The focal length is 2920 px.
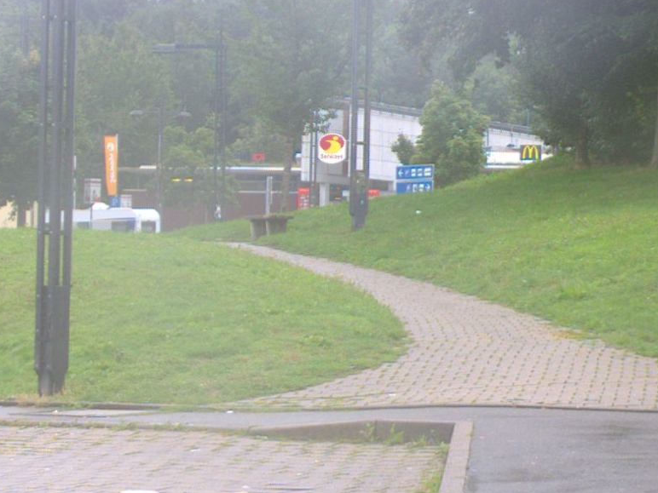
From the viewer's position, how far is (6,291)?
2809cm

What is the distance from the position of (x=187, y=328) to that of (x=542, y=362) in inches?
137

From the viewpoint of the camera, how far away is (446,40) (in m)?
57.2

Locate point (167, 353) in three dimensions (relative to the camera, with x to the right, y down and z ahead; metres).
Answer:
(-1.39, 0.92, 25.13)

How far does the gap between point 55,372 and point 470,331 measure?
13.6ft

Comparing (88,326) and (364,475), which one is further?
(88,326)

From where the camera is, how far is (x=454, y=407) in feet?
68.8

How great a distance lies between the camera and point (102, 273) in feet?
93.1

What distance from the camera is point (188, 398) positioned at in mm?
22618

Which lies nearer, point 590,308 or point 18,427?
point 18,427

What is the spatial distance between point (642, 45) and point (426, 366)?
2628cm

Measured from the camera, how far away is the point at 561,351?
25.1m

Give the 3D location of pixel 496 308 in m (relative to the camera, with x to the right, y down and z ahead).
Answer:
(1.75, 0.65, 30.60)

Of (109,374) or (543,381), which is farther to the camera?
(109,374)

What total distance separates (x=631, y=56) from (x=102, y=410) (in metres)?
28.6

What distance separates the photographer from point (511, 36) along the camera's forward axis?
1938 inches

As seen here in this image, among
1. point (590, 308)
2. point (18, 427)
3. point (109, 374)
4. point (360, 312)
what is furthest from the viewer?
point (590, 308)

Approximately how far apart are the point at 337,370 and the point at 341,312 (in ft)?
9.91

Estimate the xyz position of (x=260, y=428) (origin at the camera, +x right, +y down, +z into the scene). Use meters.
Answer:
(-0.47, 1.23, 19.78)

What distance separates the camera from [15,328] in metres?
26.9

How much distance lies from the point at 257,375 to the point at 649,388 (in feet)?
11.6

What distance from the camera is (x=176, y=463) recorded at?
18.2 m

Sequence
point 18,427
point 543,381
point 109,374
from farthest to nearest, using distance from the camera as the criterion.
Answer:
point 109,374
point 543,381
point 18,427
